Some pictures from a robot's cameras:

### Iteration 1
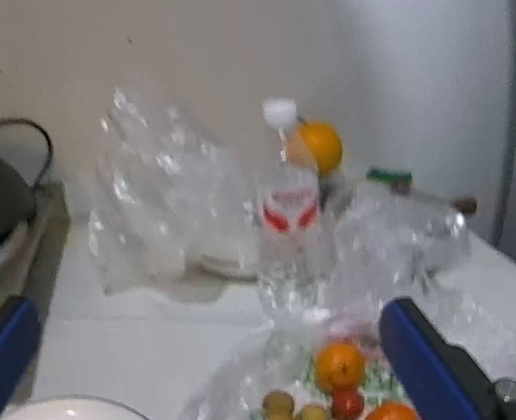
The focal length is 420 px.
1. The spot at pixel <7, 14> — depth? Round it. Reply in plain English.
The spot at pixel <7, 14> appears at a camera distance of 52 cm.
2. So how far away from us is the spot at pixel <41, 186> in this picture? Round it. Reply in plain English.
The distance from the camera to the spot at pixel <41, 186> comes out to 64 cm.
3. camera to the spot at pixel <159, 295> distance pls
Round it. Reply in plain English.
The distance from the camera to the spot at pixel <159, 295> comes out to 48 cm.
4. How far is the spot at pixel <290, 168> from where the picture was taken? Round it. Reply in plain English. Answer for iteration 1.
The spot at pixel <290, 168> sits 38 cm from the camera.

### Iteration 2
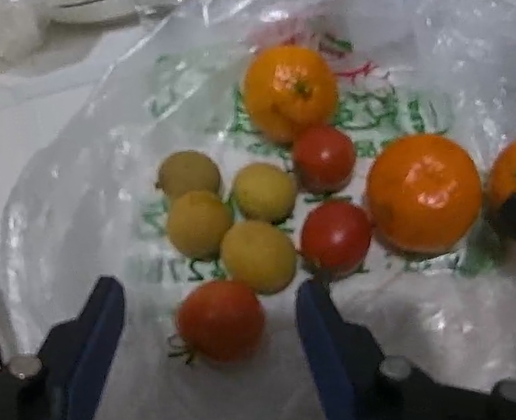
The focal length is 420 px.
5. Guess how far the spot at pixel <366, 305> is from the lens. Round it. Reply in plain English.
The range from the camera to the spot at pixel <366, 305> is 14 cm.
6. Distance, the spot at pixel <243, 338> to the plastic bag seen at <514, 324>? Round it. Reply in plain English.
Taking depth into account, the spot at pixel <243, 338> and the plastic bag seen at <514, 324> are 10 cm apart.
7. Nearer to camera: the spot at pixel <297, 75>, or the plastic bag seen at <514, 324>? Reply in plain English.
In the comparison between the spot at pixel <297, 75> and the plastic bag seen at <514, 324>, the closer to the camera is the plastic bag seen at <514, 324>.
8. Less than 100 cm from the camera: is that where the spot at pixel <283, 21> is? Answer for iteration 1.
Yes.

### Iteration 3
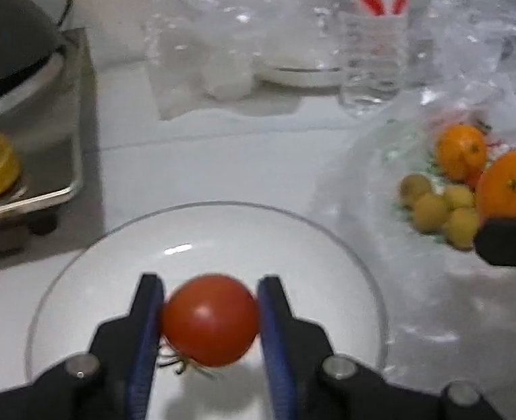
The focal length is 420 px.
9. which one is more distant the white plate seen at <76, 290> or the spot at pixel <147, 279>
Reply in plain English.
Depth comparison of the white plate seen at <76, 290> and the spot at pixel <147, 279>: the farther is the white plate seen at <76, 290>.
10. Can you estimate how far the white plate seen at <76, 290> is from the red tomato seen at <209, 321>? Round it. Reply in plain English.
Measured in 3D, the distance from the red tomato seen at <209, 321> to the white plate seen at <76, 290> is 14 cm.
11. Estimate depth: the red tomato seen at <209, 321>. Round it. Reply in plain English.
From the lens, the red tomato seen at <209, 321> is about 11 cm away.
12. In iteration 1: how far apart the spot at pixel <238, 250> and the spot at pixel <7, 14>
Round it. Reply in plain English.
distance from the spot at pixel <238, 250> to the spot at pixel <7, 14> is roughly 53 cm
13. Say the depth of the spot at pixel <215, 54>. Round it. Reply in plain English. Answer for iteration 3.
Relative to the camera, the spot at pixel <215, 54> sits at a depth of 39 cm.
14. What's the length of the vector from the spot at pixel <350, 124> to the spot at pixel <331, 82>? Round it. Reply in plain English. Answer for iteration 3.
Between the spot at pixel <350, 124> and the spot at pixel <331, 82>, the distance is 6 cm.
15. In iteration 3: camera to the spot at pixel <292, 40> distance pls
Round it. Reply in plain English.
Along the camera's viewing axis, the spot at pixel <292, 40> is 39 cm out.
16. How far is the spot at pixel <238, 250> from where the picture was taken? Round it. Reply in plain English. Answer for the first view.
Along the camera's viewing axis, the spot at pixel <238, 250> is 48 cm out.
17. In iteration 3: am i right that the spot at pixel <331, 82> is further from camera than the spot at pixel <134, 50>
No.
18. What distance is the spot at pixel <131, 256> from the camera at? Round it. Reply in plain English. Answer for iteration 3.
The spot at pixel <131, 256> sits 24 cm from the camera.
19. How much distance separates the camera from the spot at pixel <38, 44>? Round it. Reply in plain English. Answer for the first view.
In camera coordinates, the spot at pixel <38, 44> has a depth of 56 cm.
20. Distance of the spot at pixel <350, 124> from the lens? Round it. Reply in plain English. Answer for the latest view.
Looking through the camera, the spot at pixel <350, 124> is about 40 cm away.
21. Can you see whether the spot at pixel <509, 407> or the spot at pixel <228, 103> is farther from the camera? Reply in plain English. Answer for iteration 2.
Of the spot at pixel <509, 407> and the spot at pixel <228, 103>, the camera is farther from the spot at pixel <228, 103>.
